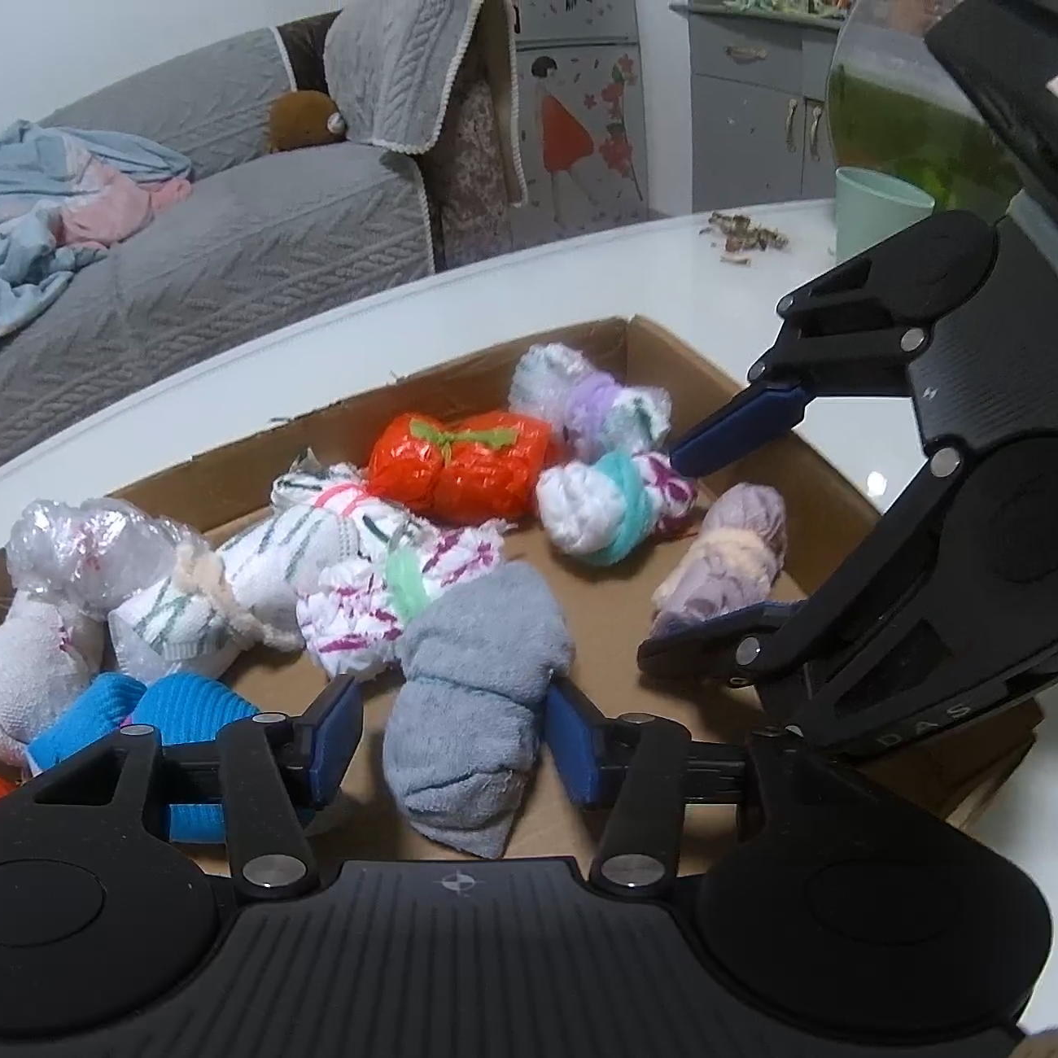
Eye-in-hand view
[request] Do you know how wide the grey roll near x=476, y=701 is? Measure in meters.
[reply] 0.037
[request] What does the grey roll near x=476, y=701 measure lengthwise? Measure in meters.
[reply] 0.080
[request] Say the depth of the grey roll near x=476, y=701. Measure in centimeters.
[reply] 14.7
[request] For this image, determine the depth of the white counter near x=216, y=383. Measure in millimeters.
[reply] 343
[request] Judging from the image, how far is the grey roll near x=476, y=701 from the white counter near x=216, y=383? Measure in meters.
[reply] 0.286
